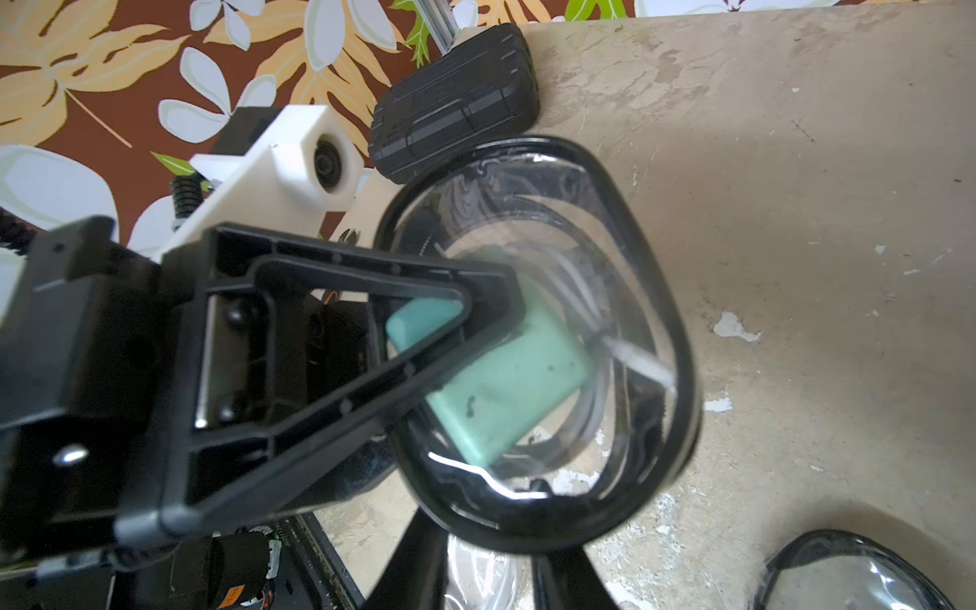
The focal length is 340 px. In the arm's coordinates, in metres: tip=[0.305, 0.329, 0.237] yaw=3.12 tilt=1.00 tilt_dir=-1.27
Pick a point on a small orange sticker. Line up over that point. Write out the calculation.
Small orange sticker: at (235, 591)
Going straight down, the gripper lands at: (487, 499)
Offset right in the picture ≈ -0.372 m
Offset up in the picture ≈ -0.092 m
Picture right, in the arm's axes = (cos(yaw), sin(yaw)) = (cos(3.12), sin(3.12)) = (-1.000, 0.022)
Picture up, in the arm's axes = (-sin(yaw), cos(yaw)) = (-0.022, -1.000)
Move = offset right × picture right + offset up × picture up = -0.372 × (-1.000, 0.022) + (-0.092) × (-0.022, -1.000) = (0.374, 0.084) m
Goal = tip + move = (0.305, 0.329) + (0.374, 0.084) = (0.679, 0.413) m
Length of the move = √(0.374² + 0.084²) = 0.383 m
Lined up before moving (within 0.02 m)? 0.383 ≥ 0.02, so no
